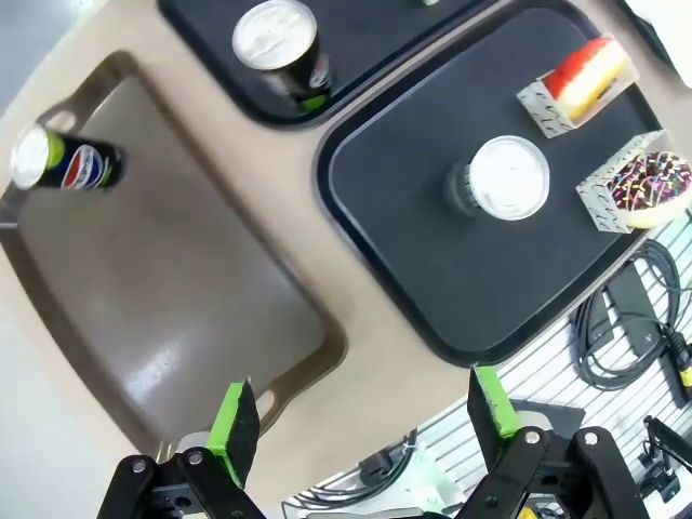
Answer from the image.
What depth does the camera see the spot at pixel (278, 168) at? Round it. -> Looks like 34 cm.
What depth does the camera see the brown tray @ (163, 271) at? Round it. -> Looks like 36 cm.
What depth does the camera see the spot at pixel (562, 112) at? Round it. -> Looks like 27 cm.
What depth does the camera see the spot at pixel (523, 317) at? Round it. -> Looks like 35 cm.
